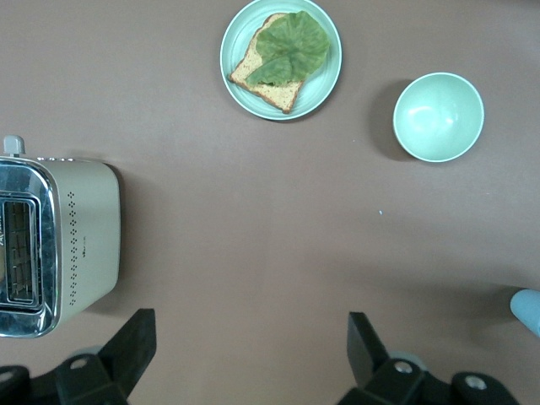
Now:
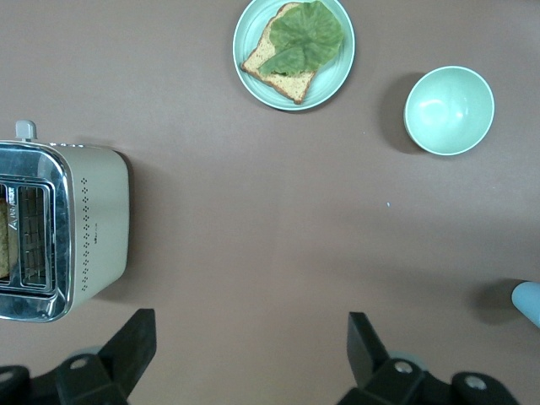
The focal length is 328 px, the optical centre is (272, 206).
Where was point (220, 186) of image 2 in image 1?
[211, 196]
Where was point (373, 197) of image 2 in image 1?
[365, 205]
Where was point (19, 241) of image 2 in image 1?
[6, 257]
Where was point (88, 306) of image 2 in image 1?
[77, 320]
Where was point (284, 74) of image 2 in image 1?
[272, 84]
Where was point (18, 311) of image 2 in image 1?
[5, 327]
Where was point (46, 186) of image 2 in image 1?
[32, 201]
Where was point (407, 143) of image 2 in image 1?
[398, 150]
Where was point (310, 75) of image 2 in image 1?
[298, 84]
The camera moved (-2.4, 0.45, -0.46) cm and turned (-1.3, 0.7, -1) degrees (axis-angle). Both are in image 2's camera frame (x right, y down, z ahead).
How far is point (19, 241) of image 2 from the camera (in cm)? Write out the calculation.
Same point in image 1: (6, 257)
Lens distortion: small
Without the rotation = (6, 257) rotated by (1.3, -0.7, 1) degrees = (-1, 245)
Shift in x = -1 − 19 = -20 px
Pixels from centre = -1 − 272 = -273 px
Depth = (focal length × move right − pixels from centre × move ahead) / shift = (328 × (-2.4) − (-273) × (-0.46)) / (-20) = (-787.2 − 125.58) / (-20) = -912.78 / (-20) = 45.6 cm
